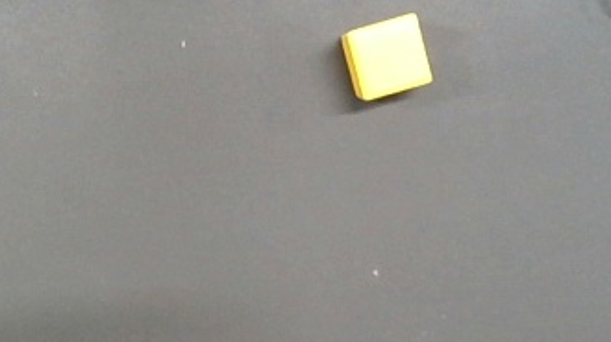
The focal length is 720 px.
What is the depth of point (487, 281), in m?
0.577
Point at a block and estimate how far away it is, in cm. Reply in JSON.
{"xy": [386, 50], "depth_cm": 49.8}
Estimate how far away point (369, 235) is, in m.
0.572
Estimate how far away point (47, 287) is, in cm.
58.3
